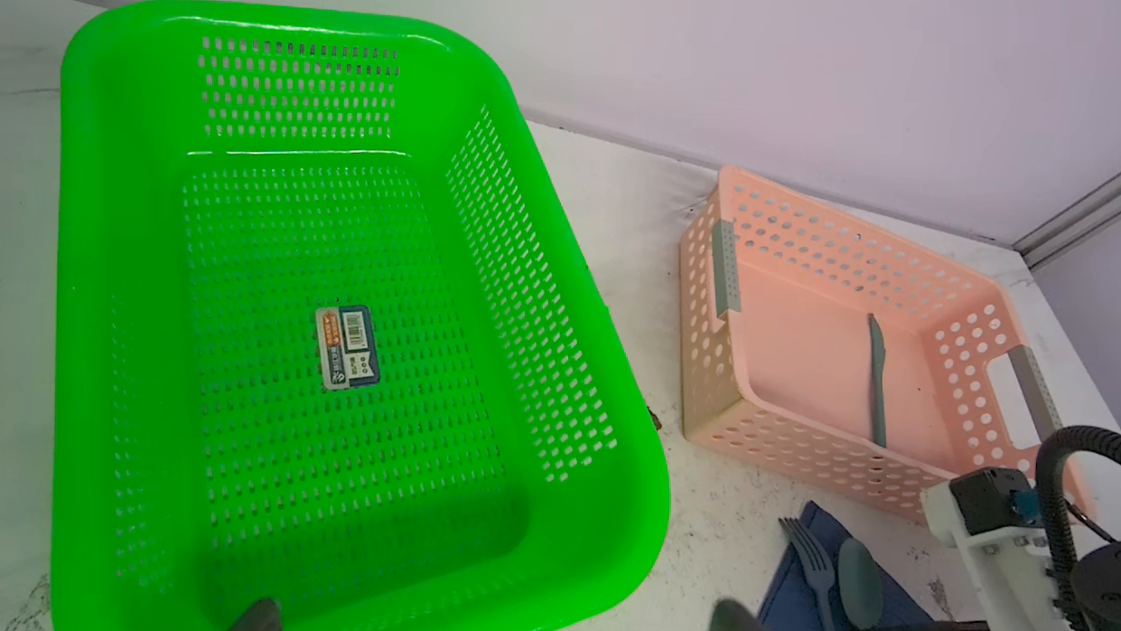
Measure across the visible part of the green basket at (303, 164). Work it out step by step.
Actual size: about 26.7 cm
Edge pixels: (57, 364), (631, 375)
Size in pixels = sqrt((631 - 57)^2 + (375 - 364)^2) = 574 px
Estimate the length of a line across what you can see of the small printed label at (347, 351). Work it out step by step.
Actual size: about 5.1 cm
Edge pixels: (341, 307), (352, 386)
Size in pixels = sqrt((352 - 341)^2 + (386 - 307)^2) = 80 px
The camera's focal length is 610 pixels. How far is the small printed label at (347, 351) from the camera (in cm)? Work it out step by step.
Depth = focal length * actual size / size in pixels = 610 * 5.1 / 80 = 38.9 cm
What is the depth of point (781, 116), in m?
0.621
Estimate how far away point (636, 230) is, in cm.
54.9
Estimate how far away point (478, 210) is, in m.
0.439
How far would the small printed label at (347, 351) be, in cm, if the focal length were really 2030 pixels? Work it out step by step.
Depth = focal length * actual size / size in pixels = 2030 * 5.1 / 80 = 129.4 cm
